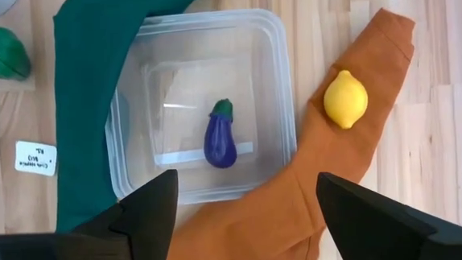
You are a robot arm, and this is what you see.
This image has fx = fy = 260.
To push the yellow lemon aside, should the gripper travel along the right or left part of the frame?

right

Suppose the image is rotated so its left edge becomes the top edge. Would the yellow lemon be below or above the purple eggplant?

below

